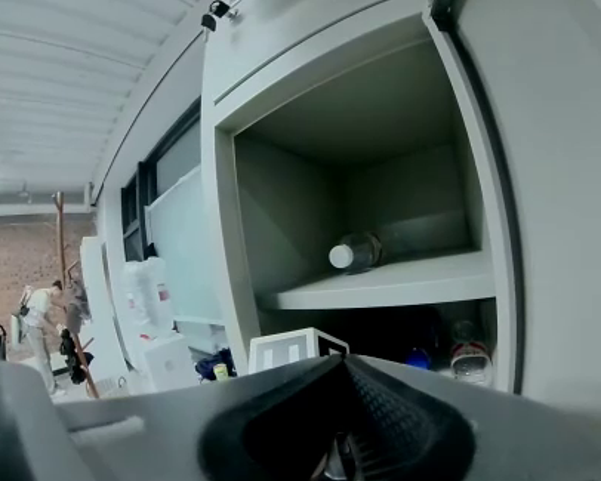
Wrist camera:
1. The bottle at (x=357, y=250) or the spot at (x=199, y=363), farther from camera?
The farther one is the spot at (x=199, y=363).
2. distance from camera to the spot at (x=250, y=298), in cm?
About 25.1 cm from the camera.
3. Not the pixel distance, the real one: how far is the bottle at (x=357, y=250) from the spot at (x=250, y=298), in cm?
Approximately 16.4 cm.
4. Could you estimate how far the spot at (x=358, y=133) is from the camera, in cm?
Depth: 36.2 cm.
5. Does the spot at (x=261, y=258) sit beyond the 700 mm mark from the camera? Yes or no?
no
